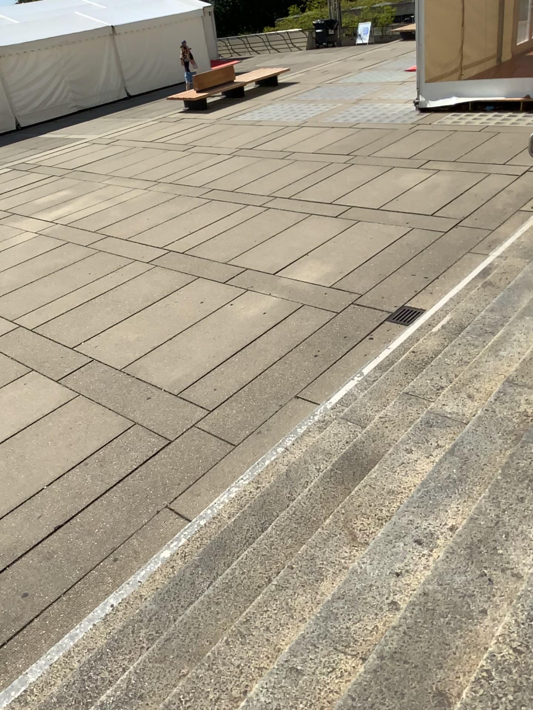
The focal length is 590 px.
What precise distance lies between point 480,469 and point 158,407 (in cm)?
275

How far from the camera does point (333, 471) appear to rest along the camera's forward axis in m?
3.18

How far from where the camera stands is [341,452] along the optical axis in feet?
11.1

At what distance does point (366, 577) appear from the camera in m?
2.19

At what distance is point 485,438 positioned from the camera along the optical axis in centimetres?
268

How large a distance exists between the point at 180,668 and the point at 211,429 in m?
2.07

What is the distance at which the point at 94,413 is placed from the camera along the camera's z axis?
456 cm

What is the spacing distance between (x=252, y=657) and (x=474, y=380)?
6.52 ft

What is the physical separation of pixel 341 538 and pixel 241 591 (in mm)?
483

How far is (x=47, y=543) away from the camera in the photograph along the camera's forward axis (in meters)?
3.48

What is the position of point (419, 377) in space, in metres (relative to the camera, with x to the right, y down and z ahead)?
(0.99, 0.19, 3.77)

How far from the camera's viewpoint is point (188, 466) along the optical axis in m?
3.91

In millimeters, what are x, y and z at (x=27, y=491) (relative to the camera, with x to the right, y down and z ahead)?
(-1572, 952, 3895)

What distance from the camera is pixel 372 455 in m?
3.14

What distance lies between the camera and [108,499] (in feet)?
12.3

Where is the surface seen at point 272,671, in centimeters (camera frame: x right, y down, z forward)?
(2, 109, 197)

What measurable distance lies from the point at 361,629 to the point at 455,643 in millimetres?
330

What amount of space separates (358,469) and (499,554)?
112 cm
